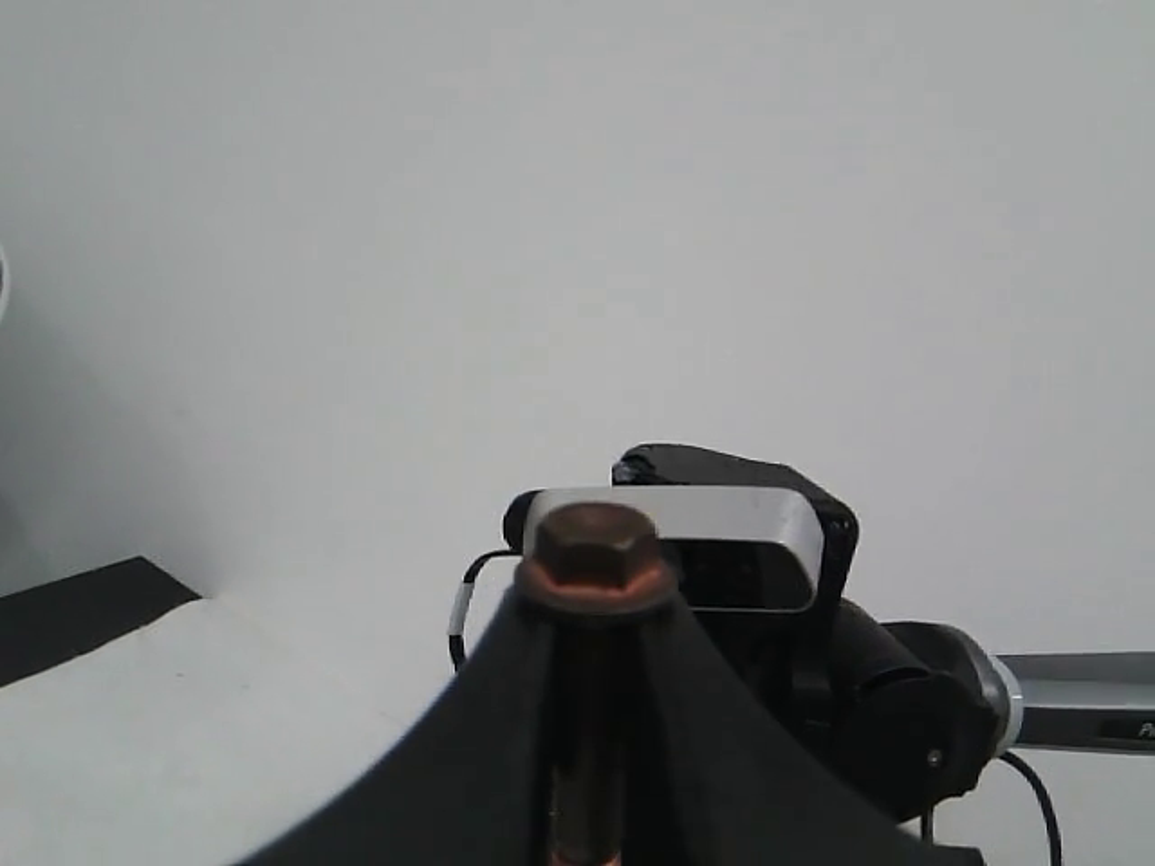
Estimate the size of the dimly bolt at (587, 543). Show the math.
Actual span: about 1.5 cm
Opposite edges: (535, 540), (658, 548)
Span in the image = sqrt((658 - 535)^2 + (548 - 540)^2) = 123 px
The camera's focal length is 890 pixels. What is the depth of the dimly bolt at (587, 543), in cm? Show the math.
Distance = focal length * actual span / span in the image = 890 * 1.5 / 123 = 10.9 cm
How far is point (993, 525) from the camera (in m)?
0.62
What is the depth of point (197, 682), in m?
0.69
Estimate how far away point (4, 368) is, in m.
0.79
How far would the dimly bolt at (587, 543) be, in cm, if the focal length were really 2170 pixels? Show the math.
Distance = focal length * actual span / span in the image = 2170 * 1.5 / 123 = 26.5 cm
